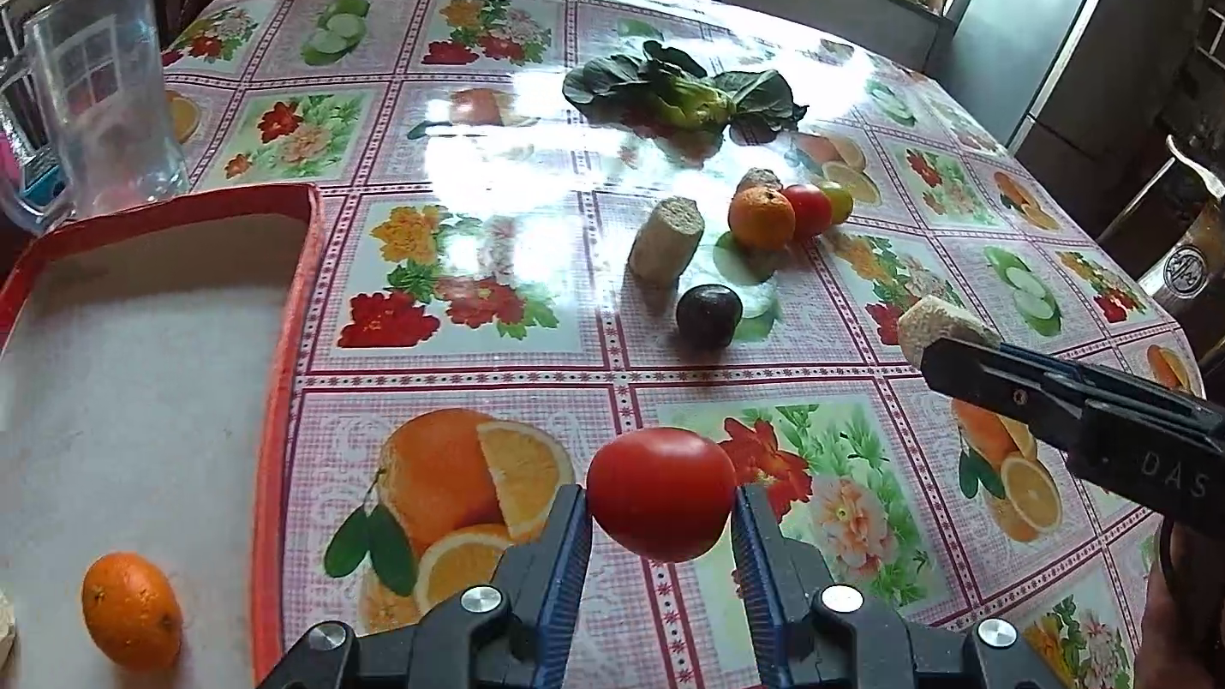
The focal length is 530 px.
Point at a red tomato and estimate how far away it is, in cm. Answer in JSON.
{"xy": [659, 487], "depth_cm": 10.7}
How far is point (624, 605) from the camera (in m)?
0.146
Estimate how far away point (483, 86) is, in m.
0.306
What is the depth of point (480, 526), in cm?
15.0
